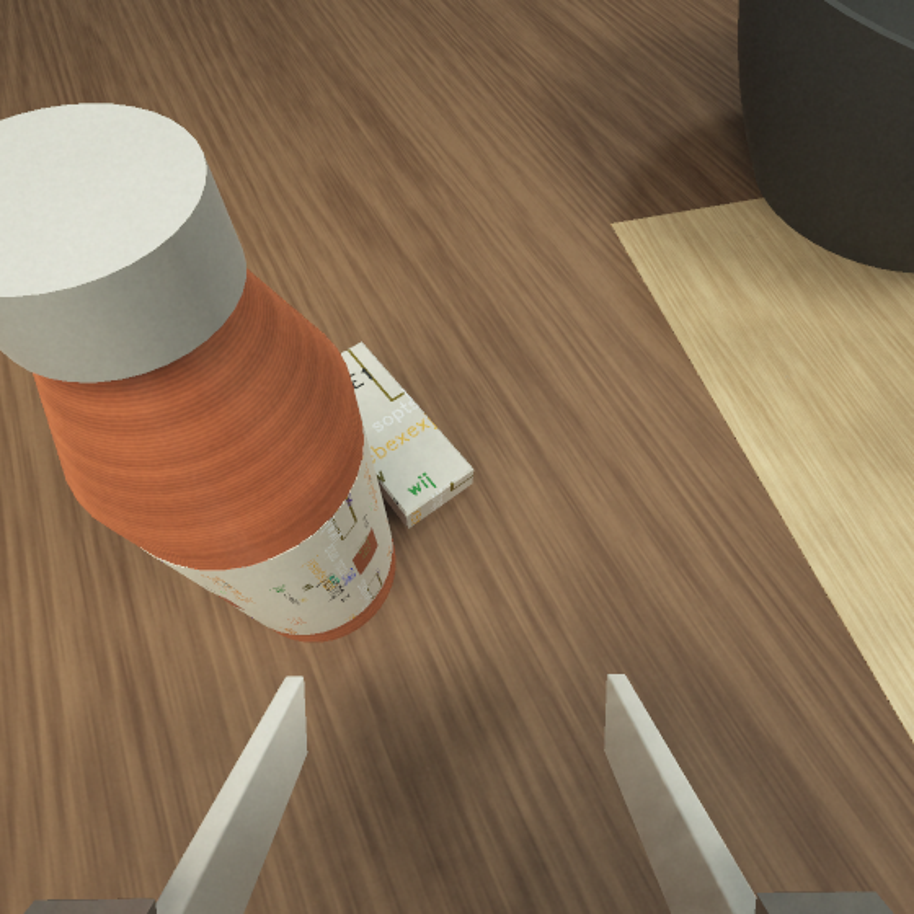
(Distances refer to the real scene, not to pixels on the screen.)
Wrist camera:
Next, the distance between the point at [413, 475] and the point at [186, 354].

0.116 meters

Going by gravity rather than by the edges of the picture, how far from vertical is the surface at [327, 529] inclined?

1 deg

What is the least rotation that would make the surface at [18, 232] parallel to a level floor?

0 deg

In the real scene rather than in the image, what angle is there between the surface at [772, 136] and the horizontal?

61 deg

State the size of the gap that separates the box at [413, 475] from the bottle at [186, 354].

0.005 meters

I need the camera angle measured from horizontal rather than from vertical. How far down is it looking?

62 deg

